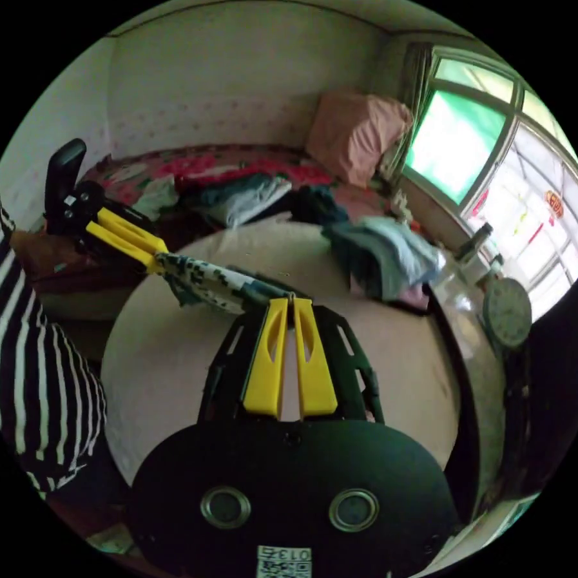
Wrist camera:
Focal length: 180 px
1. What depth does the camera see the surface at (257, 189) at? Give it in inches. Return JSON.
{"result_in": 25.0}
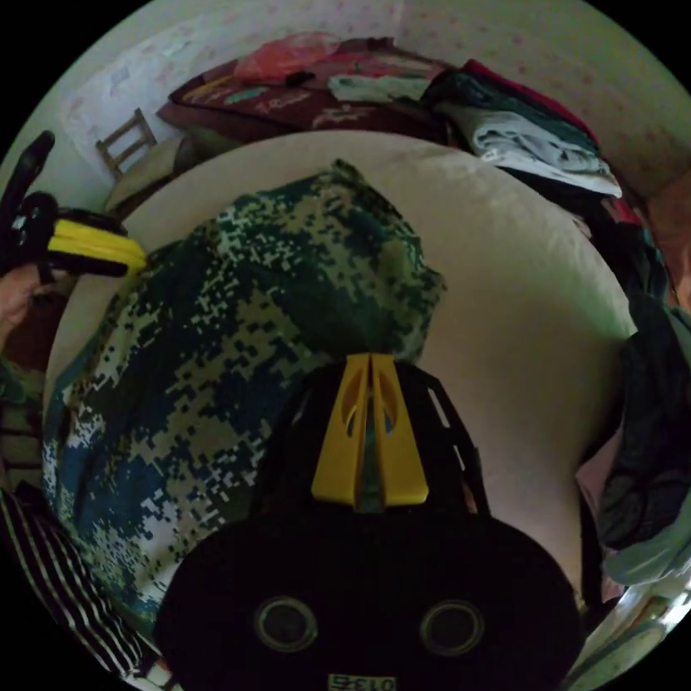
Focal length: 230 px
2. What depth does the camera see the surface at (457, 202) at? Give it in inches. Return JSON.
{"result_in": 9.1}
